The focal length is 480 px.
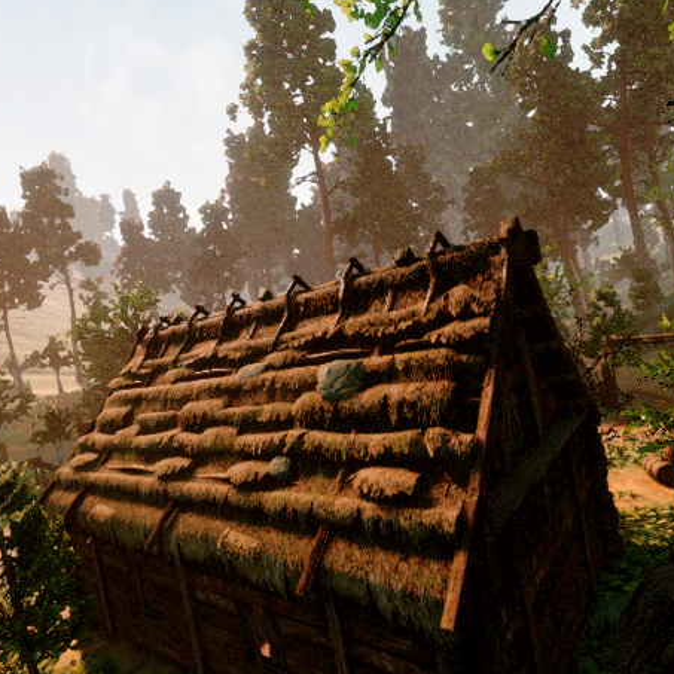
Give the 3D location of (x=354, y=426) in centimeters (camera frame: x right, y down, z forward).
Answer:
(27, 152, 812)

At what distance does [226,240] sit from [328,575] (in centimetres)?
6675

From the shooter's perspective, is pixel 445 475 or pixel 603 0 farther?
pixel 603 0

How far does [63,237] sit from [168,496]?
63.7 metres

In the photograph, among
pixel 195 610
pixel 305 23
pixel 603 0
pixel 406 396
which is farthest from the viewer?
pixel 305 23

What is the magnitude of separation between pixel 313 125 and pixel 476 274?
197 ft

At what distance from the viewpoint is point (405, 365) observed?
8188mm

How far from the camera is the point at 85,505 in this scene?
11302 millimetres

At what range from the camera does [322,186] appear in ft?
220

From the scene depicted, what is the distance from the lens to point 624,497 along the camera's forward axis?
15353mm

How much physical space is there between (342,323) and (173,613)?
738cm

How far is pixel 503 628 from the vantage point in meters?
6.74

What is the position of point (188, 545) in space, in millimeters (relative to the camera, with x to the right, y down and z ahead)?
(-2824, 3935, 8610)

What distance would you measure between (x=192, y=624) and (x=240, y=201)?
70682mm

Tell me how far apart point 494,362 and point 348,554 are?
3540 millimetres

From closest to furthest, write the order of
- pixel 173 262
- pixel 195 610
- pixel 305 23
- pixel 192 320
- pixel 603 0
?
pixel 195 610, pixel 192 320, pixel 603 0, pixel 305 23, pixel 173 262

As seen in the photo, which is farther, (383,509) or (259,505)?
(259,505)

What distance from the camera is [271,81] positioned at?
64.0 metres

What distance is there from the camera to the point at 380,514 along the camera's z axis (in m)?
6.60

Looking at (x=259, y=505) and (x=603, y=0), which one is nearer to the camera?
(x=259, y=505)

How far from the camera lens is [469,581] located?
223 inches

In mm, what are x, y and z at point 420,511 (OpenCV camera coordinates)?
(1063, 2288, 6317)

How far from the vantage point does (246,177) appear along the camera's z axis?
239 ft
